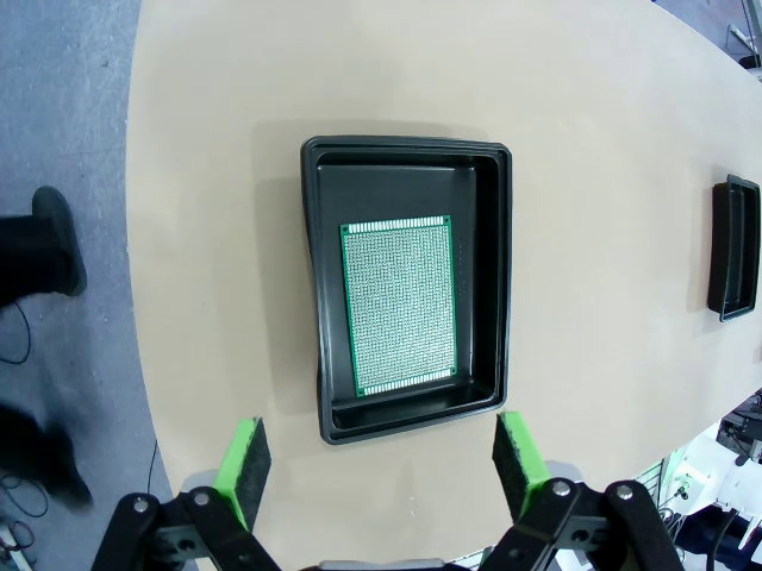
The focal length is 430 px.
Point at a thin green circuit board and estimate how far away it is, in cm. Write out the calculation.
Position in the image: (398, 261)
Edges: (395, 221), (408, 385)
Apparent size = √((408 - 395)² + (385 - 221)²) = 165 px
Actual size ≈ 11.8 cm
Depth = focal length · actual size / apparent size = 430 · 11.8 / 165 = 30.8 cm
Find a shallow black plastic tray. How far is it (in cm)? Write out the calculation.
Position in the image: (358, 179)
Edges: (405, 137), (413, 427)
Apparent size = √((413 - 405)² + (427 - 137)²) = 290 px
Actual size ≈ 18.8 cm
Depth = focal length · actual size / apparent size = 430 · 18.8 / 290 = 27.9 cm
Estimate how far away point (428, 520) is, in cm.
34.2
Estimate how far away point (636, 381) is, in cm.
41.5
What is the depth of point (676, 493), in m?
0.716
